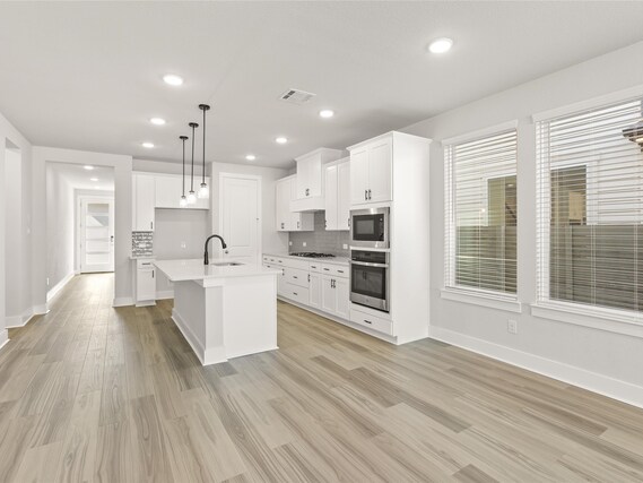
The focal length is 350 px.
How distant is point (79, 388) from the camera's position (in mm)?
2890

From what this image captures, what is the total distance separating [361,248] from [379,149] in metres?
1.20

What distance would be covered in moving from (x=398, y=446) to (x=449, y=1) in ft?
8.65

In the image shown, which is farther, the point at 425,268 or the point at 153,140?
the point at 153,140

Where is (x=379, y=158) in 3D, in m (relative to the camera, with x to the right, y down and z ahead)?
(0.67, -0.96, 4.05)

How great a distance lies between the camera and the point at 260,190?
7.13m

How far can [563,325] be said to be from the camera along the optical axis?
9.57ft

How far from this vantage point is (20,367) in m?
3.38

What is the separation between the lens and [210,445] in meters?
2.08

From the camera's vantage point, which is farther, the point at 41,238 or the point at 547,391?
the point at 41,238

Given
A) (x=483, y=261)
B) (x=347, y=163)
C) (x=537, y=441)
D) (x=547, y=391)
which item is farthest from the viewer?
(x=347, y=163)

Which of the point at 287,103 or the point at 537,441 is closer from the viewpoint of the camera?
the point at 537,441

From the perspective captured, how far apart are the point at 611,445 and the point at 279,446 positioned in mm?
1953

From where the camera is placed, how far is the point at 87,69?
297 cm

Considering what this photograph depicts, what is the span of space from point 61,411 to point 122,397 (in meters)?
0.36

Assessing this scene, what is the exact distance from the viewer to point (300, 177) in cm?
615

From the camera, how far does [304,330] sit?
450cm

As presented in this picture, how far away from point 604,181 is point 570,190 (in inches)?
9.7

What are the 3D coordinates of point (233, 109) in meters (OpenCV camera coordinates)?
(-0.97, -1.46, 3.92)

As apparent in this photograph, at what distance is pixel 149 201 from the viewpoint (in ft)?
21.2

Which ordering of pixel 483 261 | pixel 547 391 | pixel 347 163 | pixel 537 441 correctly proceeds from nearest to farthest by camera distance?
pixel 537 441
pixel 547 391
pixel 483 261
pixel 347 163

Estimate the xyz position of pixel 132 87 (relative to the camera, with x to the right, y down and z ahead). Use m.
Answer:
(-1.74, -1.42, 3.33)

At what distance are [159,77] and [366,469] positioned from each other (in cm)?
334
